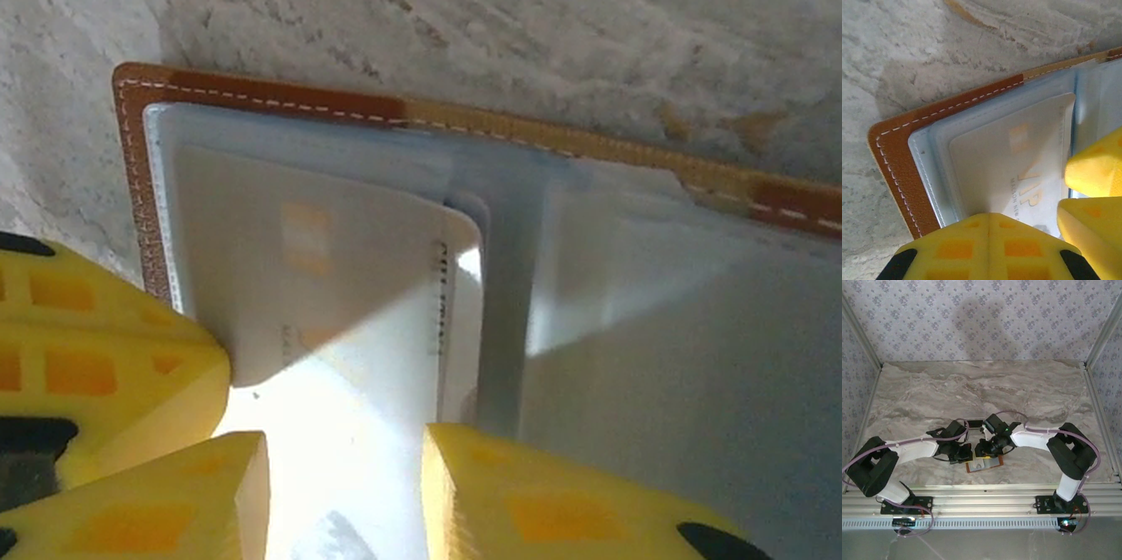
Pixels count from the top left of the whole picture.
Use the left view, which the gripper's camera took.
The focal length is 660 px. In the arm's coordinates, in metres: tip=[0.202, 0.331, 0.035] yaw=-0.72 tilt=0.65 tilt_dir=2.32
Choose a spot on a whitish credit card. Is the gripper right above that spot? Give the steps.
Whitish credit card: pixel (303, 278)
Spot straight below the gripper: (382, 421)
Offset right in the picture ≈ -0.014 m
Offset up in the picture ≈ 0.021 m
Picture right, in the arm's axes = (cos(yaw), sin(yaw)) = (cos(-0.72), sin(-0.72)) = (0.752, -0.659)
Picture up, in the arm's axes = (-sin(yaw), cos(yaw)) = (0.659, 0.752)
Move = offset right × picture right + offset up × picture up = -0.014 × (0.752, -0.659) + 0.021 × (0.659, 0.752) = (0.003, 0.025) m
Goal = tip + move = (0.202, 0.331) + (0.003, 0.025) = (0.205, 0.356) m
Length of the move = √(0.003² + 0.025²) = 0.025 m
Lined up (within 0.02 m)? 0.025 ≥ 0.02, so no
